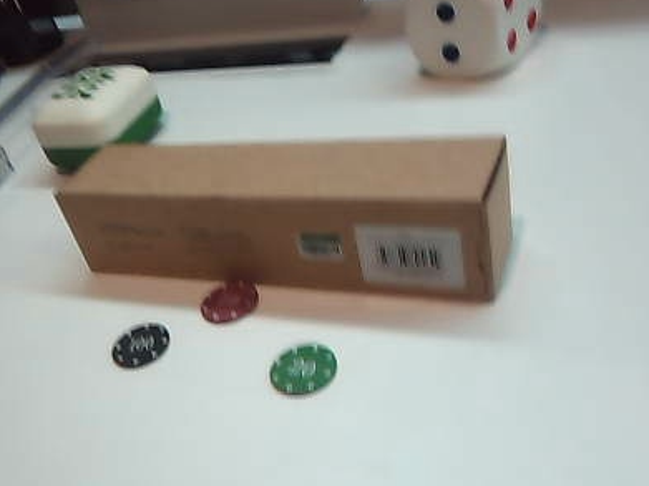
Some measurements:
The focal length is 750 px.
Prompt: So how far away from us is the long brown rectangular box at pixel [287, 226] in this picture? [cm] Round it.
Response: around 45 cm

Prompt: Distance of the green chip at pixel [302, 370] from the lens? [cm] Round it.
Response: around 42 cm

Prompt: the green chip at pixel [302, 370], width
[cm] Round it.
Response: around 4 cm

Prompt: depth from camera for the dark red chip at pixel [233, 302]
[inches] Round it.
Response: around 19 in

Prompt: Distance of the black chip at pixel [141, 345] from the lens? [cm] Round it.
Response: around 48 cm

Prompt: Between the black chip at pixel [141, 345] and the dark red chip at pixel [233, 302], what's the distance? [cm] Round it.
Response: around 6 cm

